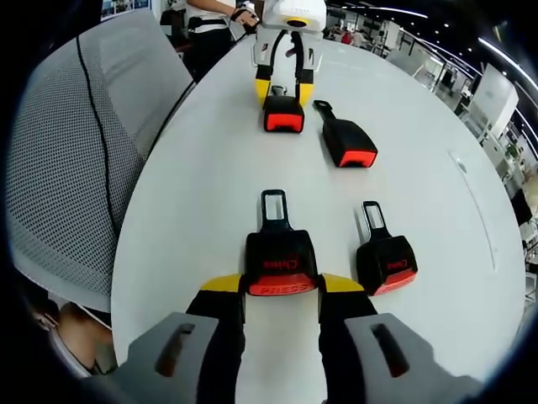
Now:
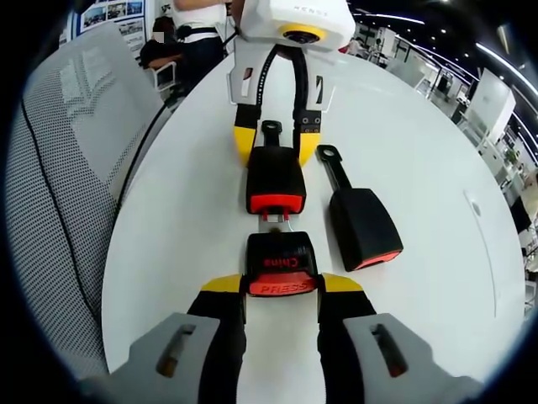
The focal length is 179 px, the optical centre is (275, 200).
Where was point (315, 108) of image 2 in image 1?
[309, 68]
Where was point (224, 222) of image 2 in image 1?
[245, 139]
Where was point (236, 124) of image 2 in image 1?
[257, 77]
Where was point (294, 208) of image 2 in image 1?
[296, 127]
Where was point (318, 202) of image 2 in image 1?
[314, 132]
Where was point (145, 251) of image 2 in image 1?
[180, 161]
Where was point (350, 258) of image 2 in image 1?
[338, 156]
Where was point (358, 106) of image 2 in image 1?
[351, 81]
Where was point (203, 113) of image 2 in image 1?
[223, 83]
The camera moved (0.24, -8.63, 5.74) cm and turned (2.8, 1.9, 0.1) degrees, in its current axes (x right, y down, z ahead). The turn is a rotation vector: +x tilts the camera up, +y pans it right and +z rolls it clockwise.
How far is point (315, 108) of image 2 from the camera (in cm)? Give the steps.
In image 1: (309, 68)
Lens distortion: too large to triangulate
Estimated depth ~ 15.5 cm
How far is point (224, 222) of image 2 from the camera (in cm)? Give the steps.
In image 1: (245, 139)
Lens distortion: small
Without the rotation = (245, 139) rotated by (-2.8, -1.9, -0.1) degrees = (239, 148)
Parallax in y = 148 - 222 = -74 px
Pixels from centre = 148 - 200 = -52 px
Depth = (focal length * move down - pixels from centre * move ahead) / parallax = (179 * (-8.63) - (-52) * 5.74) / (-74) = (-1544.77 - (-298.48)) / (-74) = -1246.29 / (-74) = 16.8 cm
